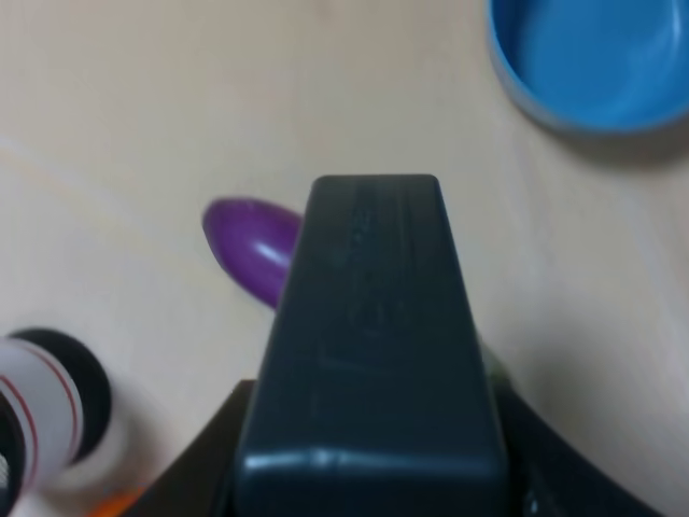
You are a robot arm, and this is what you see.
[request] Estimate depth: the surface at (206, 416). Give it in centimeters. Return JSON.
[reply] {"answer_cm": 36.9}
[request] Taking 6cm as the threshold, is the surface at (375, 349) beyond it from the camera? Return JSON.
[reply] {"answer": true}
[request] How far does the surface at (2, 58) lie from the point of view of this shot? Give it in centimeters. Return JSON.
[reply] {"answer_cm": 36.7}
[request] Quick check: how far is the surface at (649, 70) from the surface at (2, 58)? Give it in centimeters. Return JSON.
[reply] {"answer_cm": 34.6}
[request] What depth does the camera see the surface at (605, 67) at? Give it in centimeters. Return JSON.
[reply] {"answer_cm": 33.7}
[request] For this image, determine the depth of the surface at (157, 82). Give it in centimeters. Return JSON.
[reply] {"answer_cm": 36.0}
